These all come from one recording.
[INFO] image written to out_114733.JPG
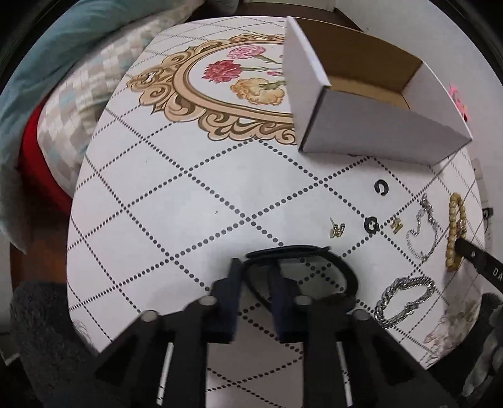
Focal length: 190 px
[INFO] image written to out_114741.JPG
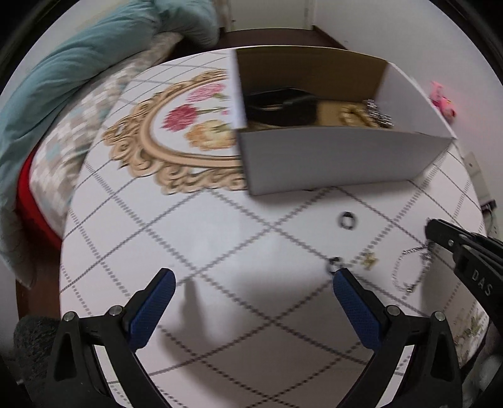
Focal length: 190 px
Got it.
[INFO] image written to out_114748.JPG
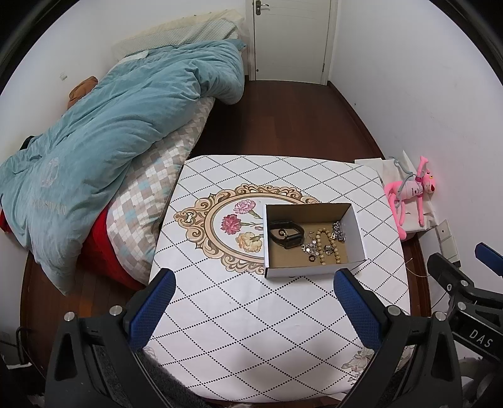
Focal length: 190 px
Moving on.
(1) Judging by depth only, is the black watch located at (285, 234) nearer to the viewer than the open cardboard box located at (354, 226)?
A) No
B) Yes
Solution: A
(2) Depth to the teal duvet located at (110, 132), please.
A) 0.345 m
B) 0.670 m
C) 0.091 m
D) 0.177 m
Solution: A
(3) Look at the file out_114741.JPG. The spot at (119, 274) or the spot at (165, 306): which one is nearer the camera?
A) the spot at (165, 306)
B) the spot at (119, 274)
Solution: A
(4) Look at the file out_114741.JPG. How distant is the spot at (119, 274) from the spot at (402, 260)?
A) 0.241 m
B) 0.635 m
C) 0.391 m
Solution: A
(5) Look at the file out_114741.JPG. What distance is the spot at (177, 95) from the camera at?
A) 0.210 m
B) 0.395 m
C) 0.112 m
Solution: A
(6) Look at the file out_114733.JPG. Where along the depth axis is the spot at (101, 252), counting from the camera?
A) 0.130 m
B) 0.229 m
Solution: A
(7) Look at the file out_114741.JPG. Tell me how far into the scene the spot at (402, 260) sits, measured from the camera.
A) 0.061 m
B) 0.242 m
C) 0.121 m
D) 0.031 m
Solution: C
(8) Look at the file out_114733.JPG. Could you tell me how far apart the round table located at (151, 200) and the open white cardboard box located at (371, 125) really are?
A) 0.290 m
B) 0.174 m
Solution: B
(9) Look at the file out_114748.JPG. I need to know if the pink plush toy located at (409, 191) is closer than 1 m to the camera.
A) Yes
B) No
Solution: A
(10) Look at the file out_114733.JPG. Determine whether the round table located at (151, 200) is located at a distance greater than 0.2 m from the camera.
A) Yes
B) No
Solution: B
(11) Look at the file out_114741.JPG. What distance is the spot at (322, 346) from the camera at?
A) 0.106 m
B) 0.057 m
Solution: A
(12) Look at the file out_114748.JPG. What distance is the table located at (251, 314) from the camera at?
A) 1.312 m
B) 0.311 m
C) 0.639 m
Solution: B
